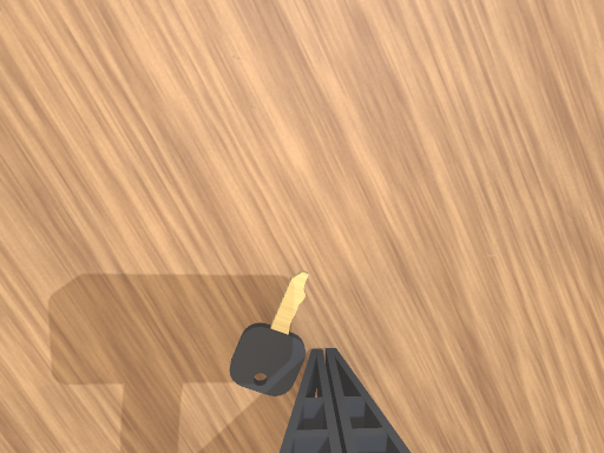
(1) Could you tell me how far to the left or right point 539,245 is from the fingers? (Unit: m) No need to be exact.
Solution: right 0.06 meters
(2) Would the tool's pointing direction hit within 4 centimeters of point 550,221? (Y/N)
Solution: N
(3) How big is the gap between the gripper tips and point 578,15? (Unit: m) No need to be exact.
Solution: 0.12 meters
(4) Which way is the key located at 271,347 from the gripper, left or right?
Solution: left
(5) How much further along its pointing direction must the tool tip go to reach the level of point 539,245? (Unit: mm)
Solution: 6 millimeters
